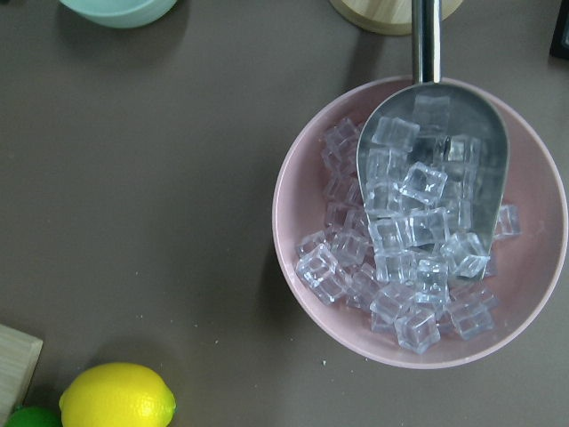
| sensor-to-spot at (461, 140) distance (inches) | 11 |
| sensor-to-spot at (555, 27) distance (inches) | 15 |
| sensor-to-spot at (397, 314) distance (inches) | 12 |
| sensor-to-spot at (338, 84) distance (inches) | 16 |
